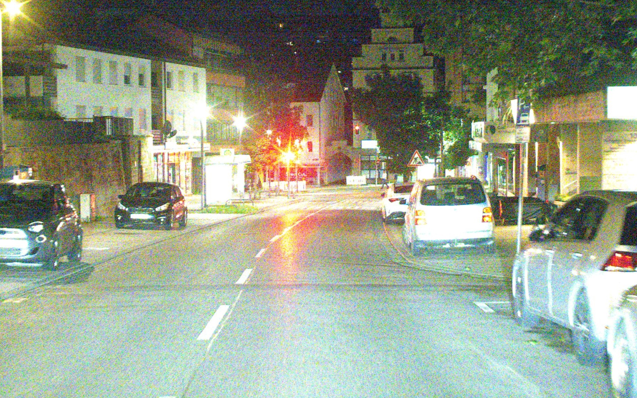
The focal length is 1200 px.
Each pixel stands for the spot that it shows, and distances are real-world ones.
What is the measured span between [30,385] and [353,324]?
453cm

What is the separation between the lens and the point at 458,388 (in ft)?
29.0

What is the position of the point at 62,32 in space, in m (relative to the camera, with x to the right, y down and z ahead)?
(-15.12, -9.76, 70.62)

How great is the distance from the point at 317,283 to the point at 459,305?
3.52m

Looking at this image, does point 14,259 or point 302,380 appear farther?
point 14,259

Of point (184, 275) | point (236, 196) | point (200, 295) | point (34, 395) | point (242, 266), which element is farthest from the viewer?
point (236, 196)

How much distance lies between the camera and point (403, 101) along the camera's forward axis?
5509 centimetres

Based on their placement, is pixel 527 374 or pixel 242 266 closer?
pixel 527 374

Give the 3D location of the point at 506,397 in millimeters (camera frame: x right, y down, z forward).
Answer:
(1341, 1406, 8541)

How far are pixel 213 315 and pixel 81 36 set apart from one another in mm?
61207

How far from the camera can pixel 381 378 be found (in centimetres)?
929

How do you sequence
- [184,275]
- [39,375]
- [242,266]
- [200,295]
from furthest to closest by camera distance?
[242,266], [184,275], [200,295], [39,375]

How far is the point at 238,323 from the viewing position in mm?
13052

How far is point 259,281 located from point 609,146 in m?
15.9

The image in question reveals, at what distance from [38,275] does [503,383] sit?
12.0m

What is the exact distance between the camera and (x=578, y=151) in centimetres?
3494

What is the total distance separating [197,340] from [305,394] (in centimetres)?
311

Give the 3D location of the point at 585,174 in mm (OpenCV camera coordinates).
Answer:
(7795, -695, 34959)

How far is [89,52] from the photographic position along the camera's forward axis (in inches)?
2838

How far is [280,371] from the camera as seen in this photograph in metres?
9.50

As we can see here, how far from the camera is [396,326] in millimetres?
12539

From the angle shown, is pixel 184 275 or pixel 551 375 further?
pixel 184 275

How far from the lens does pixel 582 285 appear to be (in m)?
10.2
